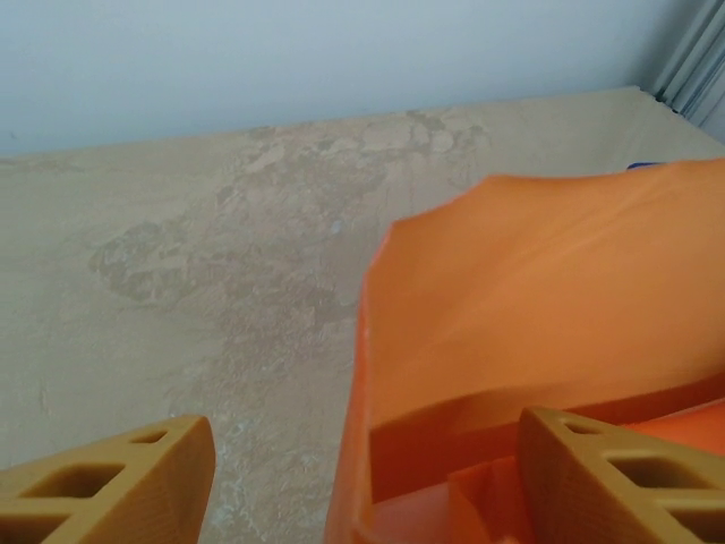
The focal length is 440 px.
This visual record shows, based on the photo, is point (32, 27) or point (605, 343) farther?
point (32, 27)

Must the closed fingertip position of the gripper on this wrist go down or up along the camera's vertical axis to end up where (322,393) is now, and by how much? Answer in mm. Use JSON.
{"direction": "down", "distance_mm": 39}

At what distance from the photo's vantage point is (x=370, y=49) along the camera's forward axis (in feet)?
1.562

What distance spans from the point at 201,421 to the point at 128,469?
21mm

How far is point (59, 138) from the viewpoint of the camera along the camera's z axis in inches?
16.69

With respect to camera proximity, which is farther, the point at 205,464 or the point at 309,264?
the point at 309,264

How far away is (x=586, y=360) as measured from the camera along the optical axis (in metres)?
0.113

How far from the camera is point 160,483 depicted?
0.238 feet

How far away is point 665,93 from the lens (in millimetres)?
624

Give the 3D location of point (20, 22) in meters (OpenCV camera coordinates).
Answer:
(-0.271, -0.199, 0.353)

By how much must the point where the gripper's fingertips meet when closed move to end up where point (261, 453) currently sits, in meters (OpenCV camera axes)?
(-0.052, 0.064, 0.139)

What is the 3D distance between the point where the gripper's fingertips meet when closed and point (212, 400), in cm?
18.1

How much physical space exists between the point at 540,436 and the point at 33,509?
8.2cm

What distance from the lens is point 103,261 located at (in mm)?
308

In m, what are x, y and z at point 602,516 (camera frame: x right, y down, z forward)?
(0.035, 0.036, 0.063)

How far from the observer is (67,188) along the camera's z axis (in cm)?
35.3

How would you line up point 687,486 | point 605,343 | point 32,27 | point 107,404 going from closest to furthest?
point 687,486 → point 605,343 → point 107,404 → point 32,27

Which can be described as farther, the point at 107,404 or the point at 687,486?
the point at 107,404

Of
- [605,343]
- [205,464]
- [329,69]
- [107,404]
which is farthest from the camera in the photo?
[329,69]

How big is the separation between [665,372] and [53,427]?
27.4 centimetres

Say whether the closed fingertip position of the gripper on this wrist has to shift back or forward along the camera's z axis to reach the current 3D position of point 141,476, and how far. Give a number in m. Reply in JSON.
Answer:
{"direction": "back", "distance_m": 0.027}

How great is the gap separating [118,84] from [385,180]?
267 mm

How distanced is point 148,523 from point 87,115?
456 millimetres

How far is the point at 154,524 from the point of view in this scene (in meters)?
0.070

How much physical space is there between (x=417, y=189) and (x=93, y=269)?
263mm

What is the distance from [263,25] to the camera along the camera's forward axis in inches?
16.49

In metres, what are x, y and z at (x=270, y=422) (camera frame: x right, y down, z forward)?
(-0.049, 0.085, 0.245)
